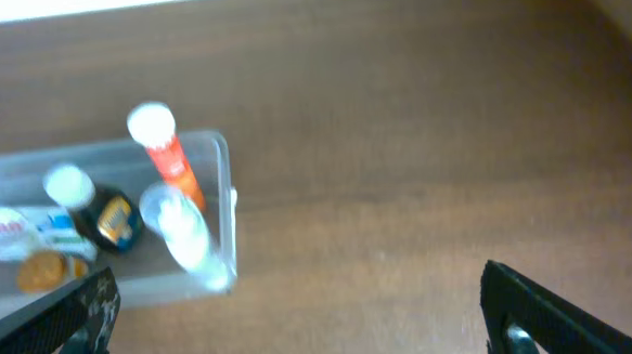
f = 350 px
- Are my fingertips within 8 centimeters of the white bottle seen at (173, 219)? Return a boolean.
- False
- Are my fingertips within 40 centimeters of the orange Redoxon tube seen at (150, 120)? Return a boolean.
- True
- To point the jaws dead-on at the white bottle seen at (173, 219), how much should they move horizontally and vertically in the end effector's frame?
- Left: 7.8 centimeters and down: 6.8 centimeters
